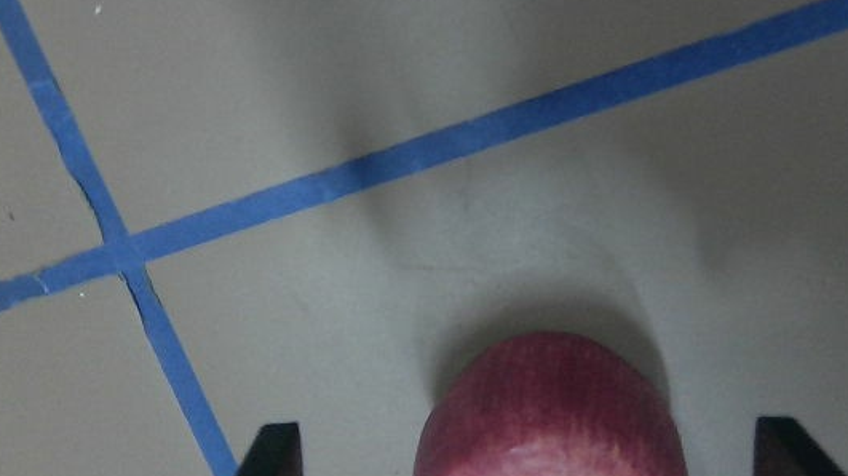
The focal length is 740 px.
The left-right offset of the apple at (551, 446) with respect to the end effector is 6 mm to the right.
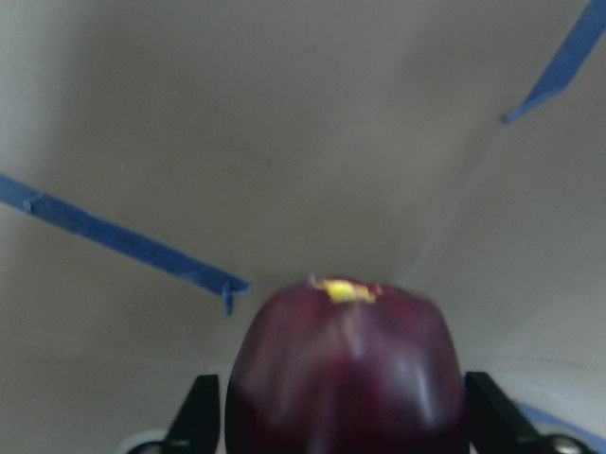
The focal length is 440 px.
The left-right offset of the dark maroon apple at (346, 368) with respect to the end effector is 1 mm to the right.
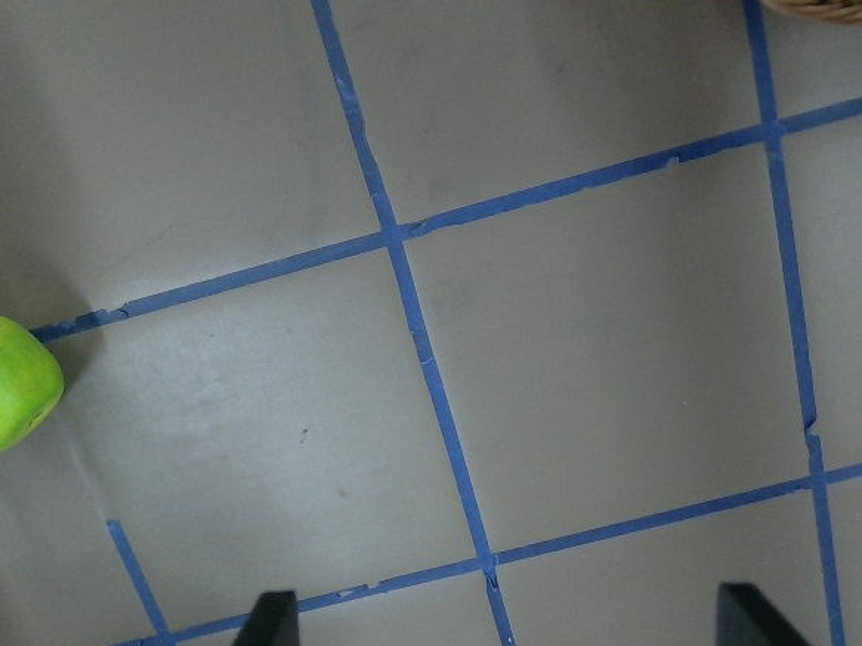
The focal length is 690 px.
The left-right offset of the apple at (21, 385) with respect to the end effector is 260 mm to the left.
